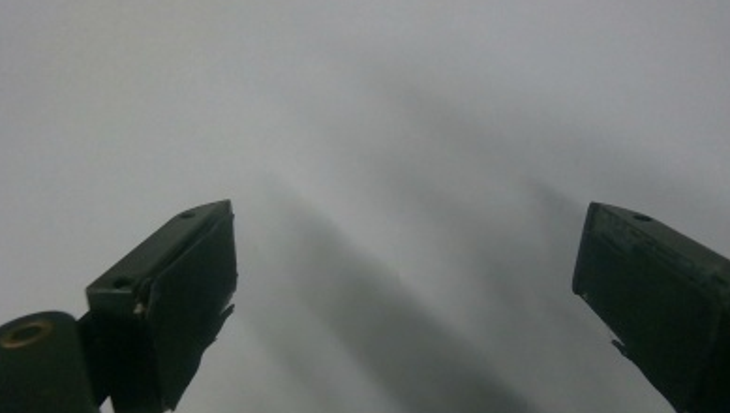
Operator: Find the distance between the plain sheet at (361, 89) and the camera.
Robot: about 15.8 centimeters
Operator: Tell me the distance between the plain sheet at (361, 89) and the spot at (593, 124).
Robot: about 8.4 centimeters
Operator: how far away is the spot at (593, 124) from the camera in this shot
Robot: about 14.0 centimeters
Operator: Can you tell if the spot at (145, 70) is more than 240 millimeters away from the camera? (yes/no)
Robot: no
